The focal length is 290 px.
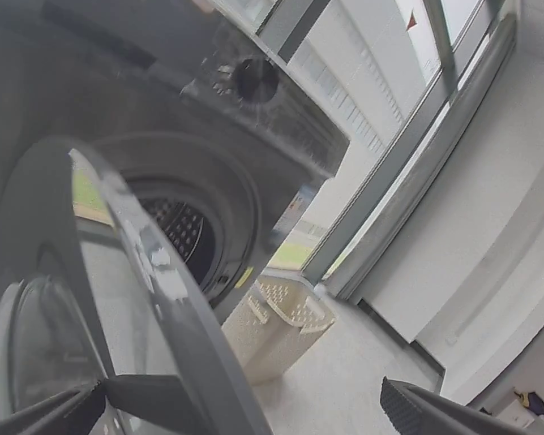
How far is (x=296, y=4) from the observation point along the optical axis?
909 mm

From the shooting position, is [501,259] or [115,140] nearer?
[115,140]

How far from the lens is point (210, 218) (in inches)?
17.55

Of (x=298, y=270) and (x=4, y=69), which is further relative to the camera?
(x=298, y=270)

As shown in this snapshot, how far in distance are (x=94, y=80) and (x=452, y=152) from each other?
266.4 centimetres

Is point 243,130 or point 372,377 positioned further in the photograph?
point 372,377

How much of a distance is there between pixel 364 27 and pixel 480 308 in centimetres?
242.3

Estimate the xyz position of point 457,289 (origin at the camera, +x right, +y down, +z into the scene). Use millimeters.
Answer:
(1672, 619, 2388)

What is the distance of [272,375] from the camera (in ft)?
3.393

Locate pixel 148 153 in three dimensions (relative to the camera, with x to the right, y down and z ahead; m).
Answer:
(-0.141, -0.077, 0.319)

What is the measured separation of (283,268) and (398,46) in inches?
63.97

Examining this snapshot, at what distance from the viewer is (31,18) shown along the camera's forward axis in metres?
0.167

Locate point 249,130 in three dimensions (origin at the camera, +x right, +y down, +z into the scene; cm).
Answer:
(-2.8, -11.6, 38.3)

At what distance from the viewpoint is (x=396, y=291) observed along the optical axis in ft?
8.027

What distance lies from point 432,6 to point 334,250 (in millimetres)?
1775

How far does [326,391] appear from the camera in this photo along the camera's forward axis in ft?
3.964

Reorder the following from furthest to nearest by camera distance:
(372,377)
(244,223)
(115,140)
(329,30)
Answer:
(372,377), (329,30), (244,223), (115,140)

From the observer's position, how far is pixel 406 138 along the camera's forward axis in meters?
2.107

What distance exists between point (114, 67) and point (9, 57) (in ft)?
0.313

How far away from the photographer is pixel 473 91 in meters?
2.012

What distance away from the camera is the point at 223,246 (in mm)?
510

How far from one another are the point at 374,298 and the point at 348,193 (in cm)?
106.2

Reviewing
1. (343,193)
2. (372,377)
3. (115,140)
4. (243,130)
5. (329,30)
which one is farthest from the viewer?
(343,193)
